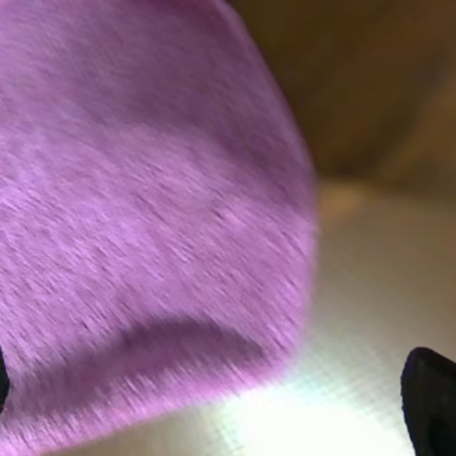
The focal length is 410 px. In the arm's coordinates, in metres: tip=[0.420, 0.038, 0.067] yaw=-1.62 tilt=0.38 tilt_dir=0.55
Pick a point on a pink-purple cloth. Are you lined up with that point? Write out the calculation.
Pink-purple cloth: at (56, 179)
Where the gripper would land: (241, 290)
Error right in the image: about -0.082 m
Error up in the image: about 0.045 m
Image right, in the arm's axes = (cos(yaw), sin(yaw)) = (cos(-1.62), sin(-1.62)) = (-0.049, -0.999)
Image up, in the arm's axes = (-sin(yaw), cos(yaw)) = (0.999, -0.049)
Move = error right * image right + error up * image up = -0.082 * (-0.049, -0.999) + 0.045 * (0.999, -0.049) = (0.049, 0.080) m
Target = tip + move = (0.420, 0.038) + (0.049, 0.080) = (0.469, 0.118) m
Length of the move = sqrt(0.049^2 + 0.080^2) = 0.094 m
Lined up (within 0.02 m)? 0.094 >= 0.02, so no
